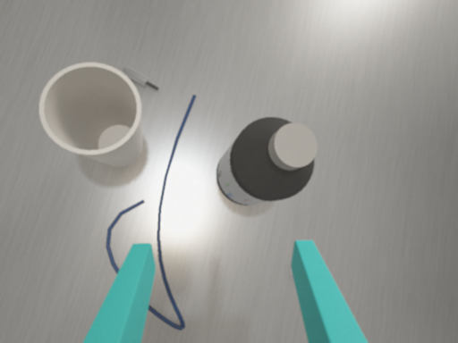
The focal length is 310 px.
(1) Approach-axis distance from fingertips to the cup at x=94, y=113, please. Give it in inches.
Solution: 7.9 inches forward.
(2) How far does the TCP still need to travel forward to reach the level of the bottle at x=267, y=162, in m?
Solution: 0.116 metres.
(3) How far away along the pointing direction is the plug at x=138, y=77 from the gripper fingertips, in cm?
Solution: 26.4 centimetres.
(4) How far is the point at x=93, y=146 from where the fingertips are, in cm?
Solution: It's 24.5 centimetres.
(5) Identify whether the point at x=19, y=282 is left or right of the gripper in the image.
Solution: Going by the photo, left.
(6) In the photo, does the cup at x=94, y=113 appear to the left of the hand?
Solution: yes
